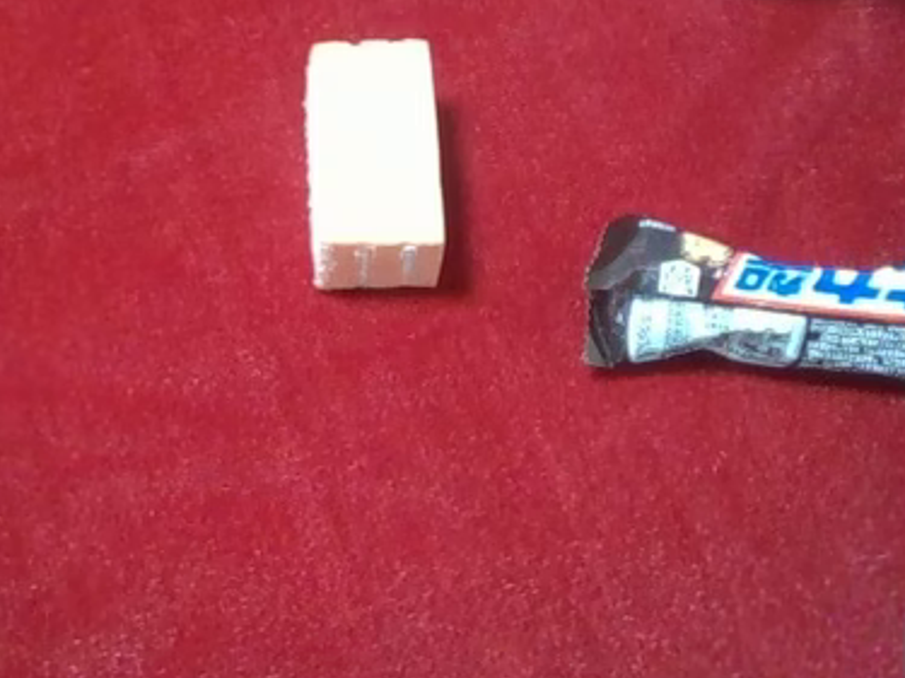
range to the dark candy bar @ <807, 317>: 38 centimeters
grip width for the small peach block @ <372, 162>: 4 centimeters
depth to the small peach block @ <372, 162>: 39 centimeters
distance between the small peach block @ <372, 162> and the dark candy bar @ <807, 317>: 12 centimeters
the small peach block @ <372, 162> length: 7 centimeters
